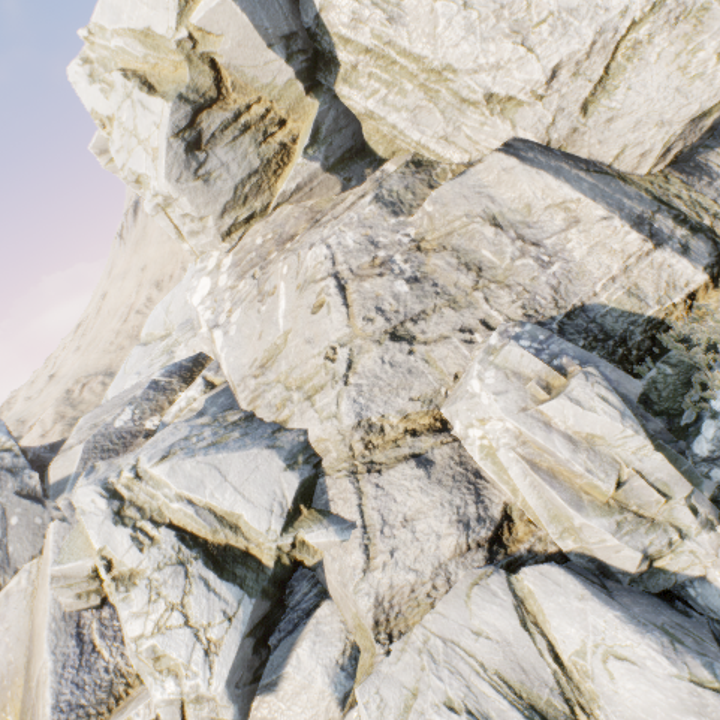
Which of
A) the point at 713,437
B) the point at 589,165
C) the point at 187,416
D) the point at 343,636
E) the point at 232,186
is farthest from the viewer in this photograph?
the point at 232,186

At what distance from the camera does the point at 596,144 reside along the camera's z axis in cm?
1090

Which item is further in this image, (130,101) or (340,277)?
(130,101)

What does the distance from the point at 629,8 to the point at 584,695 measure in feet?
39.9

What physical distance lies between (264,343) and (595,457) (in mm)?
7841

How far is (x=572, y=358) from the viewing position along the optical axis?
7.73 metres

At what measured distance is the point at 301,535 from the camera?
847cm

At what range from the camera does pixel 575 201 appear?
32.2ft

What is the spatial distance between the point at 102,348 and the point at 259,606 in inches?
1456

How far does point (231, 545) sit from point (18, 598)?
19.6ft

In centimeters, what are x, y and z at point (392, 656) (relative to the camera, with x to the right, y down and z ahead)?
(50, 451, 732)

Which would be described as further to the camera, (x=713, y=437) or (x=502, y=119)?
(x=502, y=119)

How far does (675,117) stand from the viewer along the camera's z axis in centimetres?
1010

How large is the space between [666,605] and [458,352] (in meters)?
5.09

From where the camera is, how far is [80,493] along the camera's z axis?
9647mm

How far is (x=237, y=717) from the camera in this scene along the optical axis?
763 cm

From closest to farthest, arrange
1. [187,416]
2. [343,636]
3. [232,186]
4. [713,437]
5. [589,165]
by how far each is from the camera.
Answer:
[713,437] → [343,636] → [589,165] → [187,416] → [232,186]

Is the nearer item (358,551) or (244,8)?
(358,551)

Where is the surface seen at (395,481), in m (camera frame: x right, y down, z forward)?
(0.64, 2.17, 8.59)

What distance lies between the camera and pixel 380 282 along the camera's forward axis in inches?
431

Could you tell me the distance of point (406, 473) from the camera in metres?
8.62

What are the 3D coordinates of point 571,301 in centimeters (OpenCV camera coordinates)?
(417, -116, 945)

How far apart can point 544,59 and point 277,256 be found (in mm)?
7875
